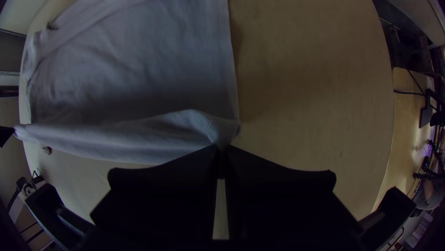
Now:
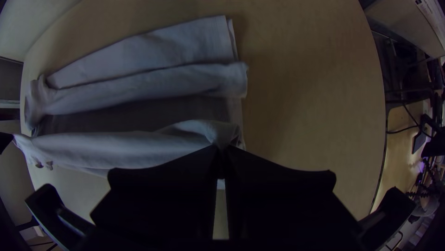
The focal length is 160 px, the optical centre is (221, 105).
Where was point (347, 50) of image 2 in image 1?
out of view
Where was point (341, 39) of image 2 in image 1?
out of view
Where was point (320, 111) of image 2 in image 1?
[311, 12]
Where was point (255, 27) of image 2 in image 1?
out of view
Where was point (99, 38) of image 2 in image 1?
out of view
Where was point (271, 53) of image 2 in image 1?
out of view
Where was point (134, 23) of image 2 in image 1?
out of view
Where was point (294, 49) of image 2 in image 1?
out of view
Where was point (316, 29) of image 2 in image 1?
out of view
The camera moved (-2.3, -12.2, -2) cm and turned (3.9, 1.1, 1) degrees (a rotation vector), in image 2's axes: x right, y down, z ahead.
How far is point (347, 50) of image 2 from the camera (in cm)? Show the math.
Match in image 1: out of view, so can't triangulate
Depth ~ 18.9 cm
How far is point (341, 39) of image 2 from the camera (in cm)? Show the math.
Match in image 1: out of view, so can't triangulate
Depth ~ 19.0 cm
